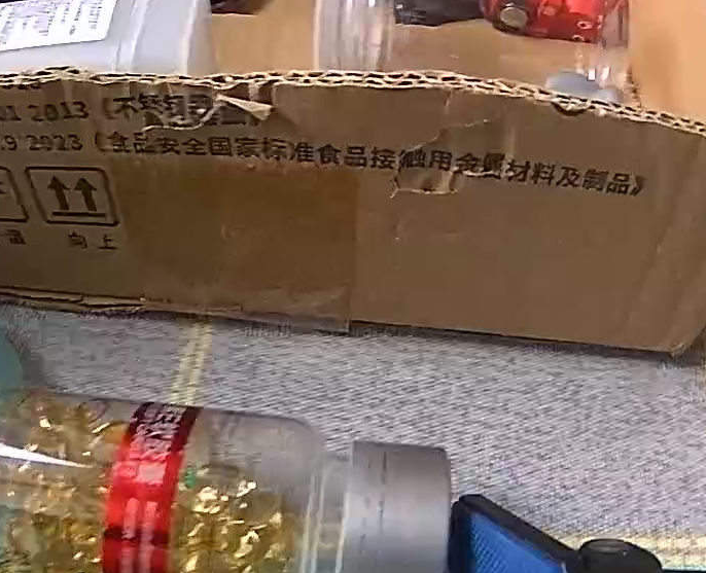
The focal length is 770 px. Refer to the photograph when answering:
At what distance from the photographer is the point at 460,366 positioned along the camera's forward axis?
7.87 inches

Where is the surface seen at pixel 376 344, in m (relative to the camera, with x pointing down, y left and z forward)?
(0.015, -0.006, 0.203)

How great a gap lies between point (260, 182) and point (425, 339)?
68 millimetres

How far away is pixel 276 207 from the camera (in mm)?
168

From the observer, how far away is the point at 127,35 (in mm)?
160

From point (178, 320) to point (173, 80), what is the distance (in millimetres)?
78

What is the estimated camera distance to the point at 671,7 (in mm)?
215

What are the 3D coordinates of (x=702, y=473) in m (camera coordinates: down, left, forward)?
(0.047, -0.094, 0.184)

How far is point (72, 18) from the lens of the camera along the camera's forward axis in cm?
16.3

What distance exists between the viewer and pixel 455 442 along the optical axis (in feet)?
0.611

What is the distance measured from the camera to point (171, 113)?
0.493 feet

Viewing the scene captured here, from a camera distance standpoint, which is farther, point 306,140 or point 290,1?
point 290,1

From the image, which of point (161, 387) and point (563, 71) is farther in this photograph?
point (563, 71)

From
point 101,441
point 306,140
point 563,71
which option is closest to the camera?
point 101,441

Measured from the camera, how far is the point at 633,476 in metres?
0.183

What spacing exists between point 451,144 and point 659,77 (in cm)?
11.8

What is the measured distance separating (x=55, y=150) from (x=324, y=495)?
0.310 ft

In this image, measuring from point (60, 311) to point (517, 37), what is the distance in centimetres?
18.5

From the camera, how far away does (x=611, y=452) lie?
0.187 meters

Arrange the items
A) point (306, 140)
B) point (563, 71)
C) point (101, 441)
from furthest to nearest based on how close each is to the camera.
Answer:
point (563, 71) → point (306, 140) → point (101, 441)

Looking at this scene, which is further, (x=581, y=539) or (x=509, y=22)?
(x=509, y=22)

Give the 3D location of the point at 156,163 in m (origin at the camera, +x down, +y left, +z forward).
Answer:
(-0.027, 0.042, 0.160)

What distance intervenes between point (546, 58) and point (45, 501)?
218 mm
